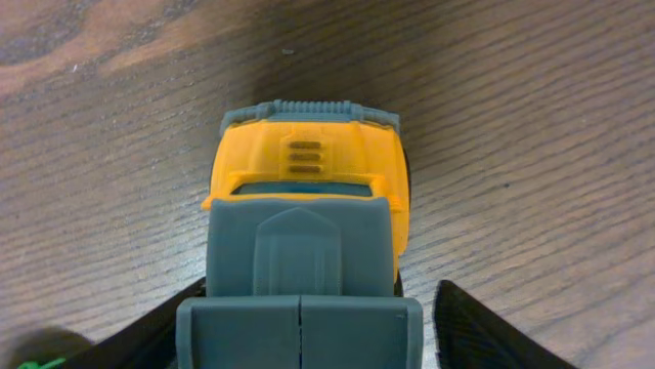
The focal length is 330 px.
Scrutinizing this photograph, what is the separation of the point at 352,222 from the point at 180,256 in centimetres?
9.6

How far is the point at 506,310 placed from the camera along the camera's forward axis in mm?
143

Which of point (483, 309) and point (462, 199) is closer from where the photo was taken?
point (483, 309)

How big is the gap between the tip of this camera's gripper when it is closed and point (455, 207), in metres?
0.07

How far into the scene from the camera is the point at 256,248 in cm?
7.2

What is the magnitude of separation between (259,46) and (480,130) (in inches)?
3.57

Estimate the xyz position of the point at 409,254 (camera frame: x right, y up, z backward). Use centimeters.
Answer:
(3.6, -3.0, -13.9)

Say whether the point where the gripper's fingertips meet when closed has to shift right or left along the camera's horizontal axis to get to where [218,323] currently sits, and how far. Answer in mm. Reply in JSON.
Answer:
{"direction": "left", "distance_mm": 21}

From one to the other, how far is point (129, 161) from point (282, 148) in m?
0.08

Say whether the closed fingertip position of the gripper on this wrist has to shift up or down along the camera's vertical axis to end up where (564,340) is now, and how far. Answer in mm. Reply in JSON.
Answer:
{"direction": "down", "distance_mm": 35}

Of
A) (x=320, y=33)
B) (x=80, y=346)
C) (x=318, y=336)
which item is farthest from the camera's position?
(x=80, y=346)

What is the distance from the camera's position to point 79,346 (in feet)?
0.48

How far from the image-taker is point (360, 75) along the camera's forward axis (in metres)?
0.13

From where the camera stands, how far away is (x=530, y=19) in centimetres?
12.2

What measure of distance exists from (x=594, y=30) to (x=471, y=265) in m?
0.10

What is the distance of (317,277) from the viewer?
71mm

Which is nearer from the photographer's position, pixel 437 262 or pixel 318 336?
pixel 318 336

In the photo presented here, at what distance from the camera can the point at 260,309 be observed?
66 millimetres

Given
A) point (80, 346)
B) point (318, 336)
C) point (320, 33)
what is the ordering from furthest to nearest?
point (80, 346) → point (320, 33) → point (318, 336)

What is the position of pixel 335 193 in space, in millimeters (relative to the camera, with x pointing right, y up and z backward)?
(3, -2, -79)

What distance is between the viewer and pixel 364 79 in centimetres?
12.6

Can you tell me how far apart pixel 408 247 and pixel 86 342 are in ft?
0.49

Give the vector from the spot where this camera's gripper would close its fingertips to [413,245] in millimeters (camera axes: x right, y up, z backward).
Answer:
(37, 9, -43)

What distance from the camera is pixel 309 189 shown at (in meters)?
0.08

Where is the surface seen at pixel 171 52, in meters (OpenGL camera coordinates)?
(-0.058, 0.049, -0.124)

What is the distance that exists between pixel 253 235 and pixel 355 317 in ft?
0.09

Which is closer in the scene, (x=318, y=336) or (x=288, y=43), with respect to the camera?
(x=318, y=336)
